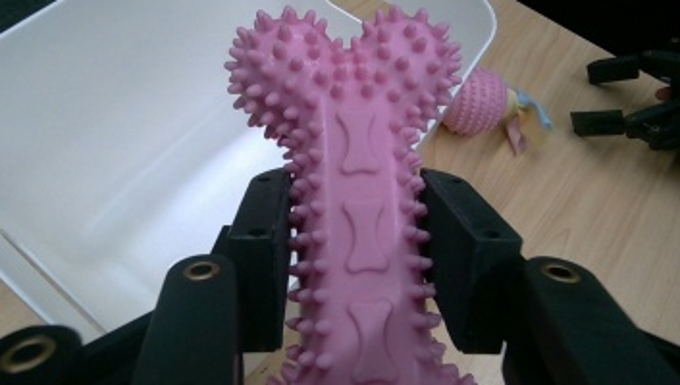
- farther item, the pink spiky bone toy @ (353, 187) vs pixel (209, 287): pink spiky bone toy @ (353, 187)
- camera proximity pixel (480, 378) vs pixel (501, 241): pixel (501, 241)
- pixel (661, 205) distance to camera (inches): 14.7
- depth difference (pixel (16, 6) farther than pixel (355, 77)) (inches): 44.1
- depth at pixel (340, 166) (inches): 3.6
